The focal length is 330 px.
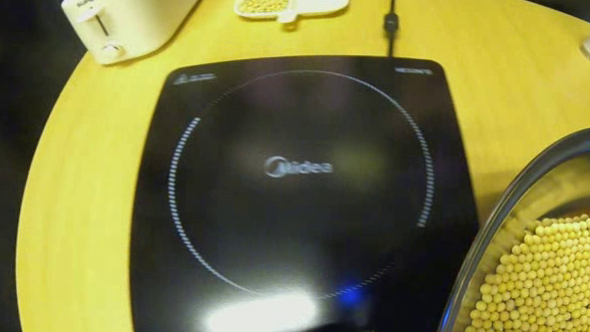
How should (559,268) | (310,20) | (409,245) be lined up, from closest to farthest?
(559,268)
(409,245)
(310,20)

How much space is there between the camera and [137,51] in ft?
1.201

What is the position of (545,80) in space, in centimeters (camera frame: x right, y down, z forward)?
(33.5, -15.9, 33.9)

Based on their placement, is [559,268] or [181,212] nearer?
[559,268]

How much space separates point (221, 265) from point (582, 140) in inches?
9.44

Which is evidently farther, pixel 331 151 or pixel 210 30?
pixel 210 30

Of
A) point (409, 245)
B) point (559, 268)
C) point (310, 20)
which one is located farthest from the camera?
point (310, 20)

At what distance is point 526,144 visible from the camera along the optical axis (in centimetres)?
29.6

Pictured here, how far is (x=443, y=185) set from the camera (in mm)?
227

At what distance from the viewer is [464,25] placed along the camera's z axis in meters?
0.391

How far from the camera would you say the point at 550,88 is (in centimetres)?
33.2

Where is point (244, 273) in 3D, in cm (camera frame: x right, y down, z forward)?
(-3.9, 8.3, 21.3)

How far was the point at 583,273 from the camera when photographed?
13.3cm

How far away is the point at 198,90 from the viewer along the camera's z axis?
282mm

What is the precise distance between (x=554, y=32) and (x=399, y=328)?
1.981 feet

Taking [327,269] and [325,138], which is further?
[325,138]

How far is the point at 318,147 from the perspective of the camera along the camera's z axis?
248 millimetres

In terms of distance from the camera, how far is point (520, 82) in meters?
0.338

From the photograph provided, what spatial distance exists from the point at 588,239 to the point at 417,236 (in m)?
0.127

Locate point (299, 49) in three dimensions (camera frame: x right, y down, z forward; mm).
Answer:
(-3, -160, 368)

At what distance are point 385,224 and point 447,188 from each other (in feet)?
0.198

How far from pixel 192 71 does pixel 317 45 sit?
15.7 centimetres

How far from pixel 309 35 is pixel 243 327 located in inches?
14.31
